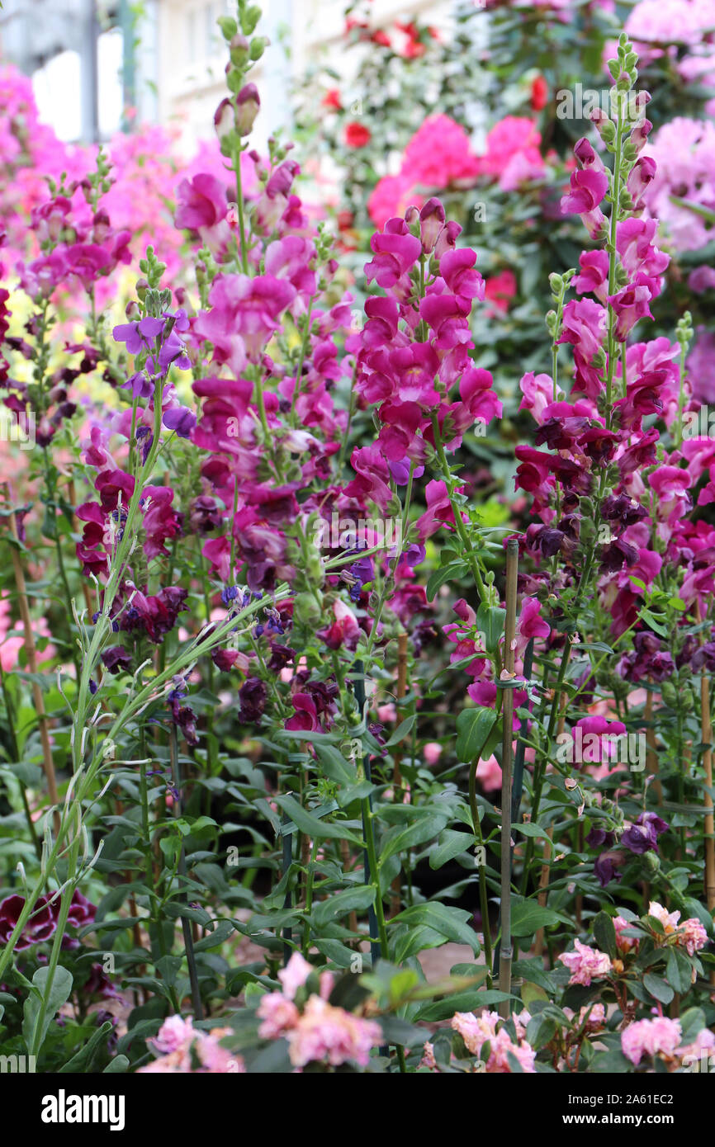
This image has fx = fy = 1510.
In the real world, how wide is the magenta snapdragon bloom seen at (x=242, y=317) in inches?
1.8 inches
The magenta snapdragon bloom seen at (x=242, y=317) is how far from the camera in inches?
34.8 inches
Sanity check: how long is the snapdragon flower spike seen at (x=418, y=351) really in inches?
8.9 inches
